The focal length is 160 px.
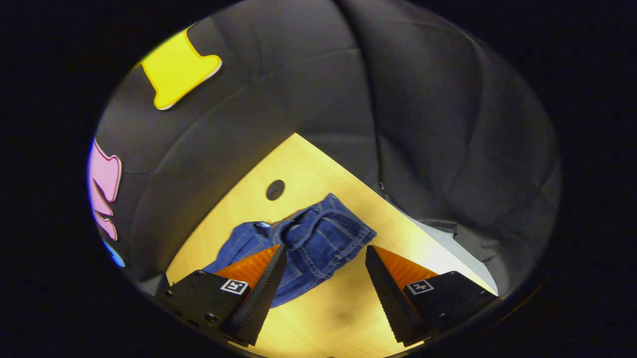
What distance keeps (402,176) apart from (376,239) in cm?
39.0

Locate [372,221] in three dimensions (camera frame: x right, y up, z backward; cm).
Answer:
(8.5, -6.9, -23.6)

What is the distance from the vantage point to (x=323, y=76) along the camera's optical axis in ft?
1.017

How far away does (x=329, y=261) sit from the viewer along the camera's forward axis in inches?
8.41

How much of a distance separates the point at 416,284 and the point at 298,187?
0.290 m

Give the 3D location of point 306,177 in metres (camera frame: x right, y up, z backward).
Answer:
(-0.028, 0.014, -0.335)

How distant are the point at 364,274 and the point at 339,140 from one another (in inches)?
16.64

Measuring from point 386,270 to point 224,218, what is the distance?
400 millimetres

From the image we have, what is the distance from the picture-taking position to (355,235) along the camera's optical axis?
0.224 metres

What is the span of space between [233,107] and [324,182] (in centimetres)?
26.5

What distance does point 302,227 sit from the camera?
251mm

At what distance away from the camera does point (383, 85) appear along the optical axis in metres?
0.316

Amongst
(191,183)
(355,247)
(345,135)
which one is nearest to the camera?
(355,247)

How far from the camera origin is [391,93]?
31.9 centimetres

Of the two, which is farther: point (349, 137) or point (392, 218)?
point (349, 137)

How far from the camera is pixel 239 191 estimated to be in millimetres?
383

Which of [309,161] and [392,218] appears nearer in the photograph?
[392,218]

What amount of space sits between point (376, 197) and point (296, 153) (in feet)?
0.741

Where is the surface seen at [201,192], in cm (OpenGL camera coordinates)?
(-31.2, -2.9, -33.5)

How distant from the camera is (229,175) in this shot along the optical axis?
0.371 meters

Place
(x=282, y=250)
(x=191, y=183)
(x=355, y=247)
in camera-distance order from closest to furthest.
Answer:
(x=282, y=250) → (x=355, y=247) → (x=191, y=183)

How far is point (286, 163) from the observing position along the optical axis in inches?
14.81

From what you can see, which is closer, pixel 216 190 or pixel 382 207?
pixel 382 207
